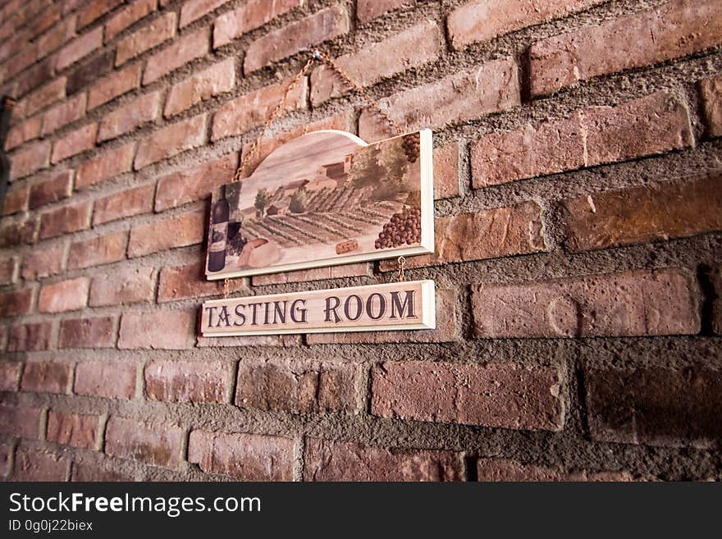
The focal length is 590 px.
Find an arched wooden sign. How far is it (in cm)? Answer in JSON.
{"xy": [326, 205], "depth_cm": 63.8}
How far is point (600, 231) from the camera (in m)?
0.511
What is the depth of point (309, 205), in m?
0.651
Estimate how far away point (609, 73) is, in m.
0.527
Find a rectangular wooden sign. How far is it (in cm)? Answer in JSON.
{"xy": [324, 310], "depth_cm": 61.0}
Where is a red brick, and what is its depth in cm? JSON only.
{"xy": [590, 306], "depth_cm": 50.5}
